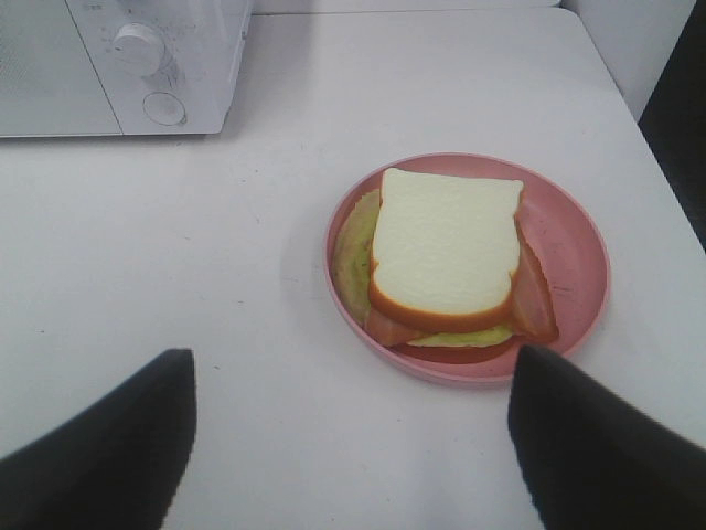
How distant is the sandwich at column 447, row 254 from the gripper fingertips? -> 26.4 centimeters
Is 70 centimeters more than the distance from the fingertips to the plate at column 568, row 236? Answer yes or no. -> Yes
